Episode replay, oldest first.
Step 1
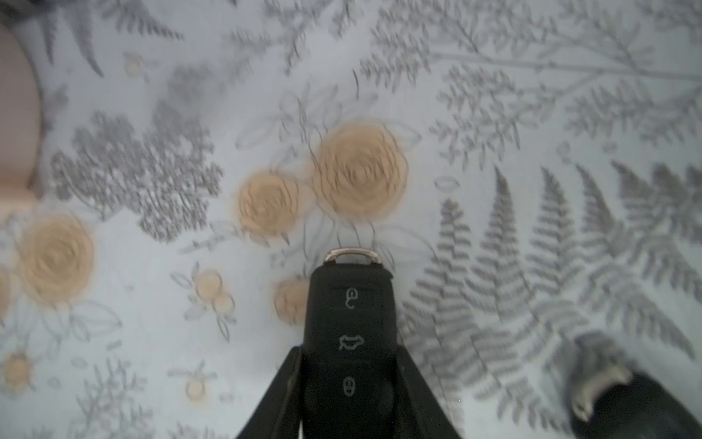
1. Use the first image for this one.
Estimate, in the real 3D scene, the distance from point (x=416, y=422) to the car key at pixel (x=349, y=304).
~0.035 m
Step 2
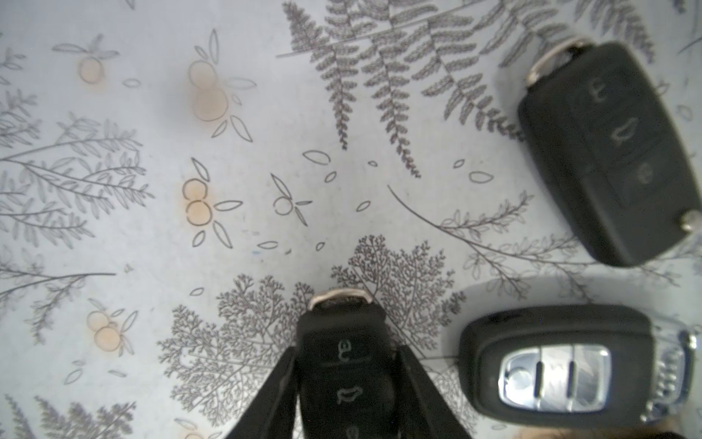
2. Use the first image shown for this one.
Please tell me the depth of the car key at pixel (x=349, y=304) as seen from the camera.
~0.084 m
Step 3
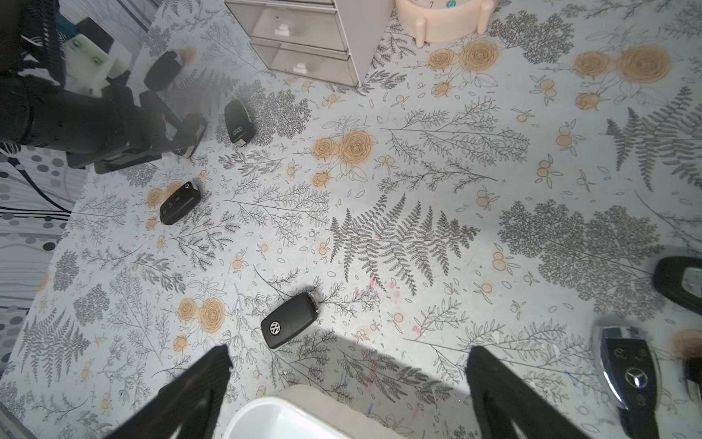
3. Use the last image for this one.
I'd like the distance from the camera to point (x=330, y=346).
~0.263 m
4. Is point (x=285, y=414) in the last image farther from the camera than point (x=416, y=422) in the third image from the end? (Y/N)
Y
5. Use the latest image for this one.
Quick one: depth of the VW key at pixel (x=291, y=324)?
~0.263 m
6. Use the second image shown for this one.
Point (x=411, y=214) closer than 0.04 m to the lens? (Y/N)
N
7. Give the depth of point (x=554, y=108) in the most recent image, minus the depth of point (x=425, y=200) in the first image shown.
0.150 m
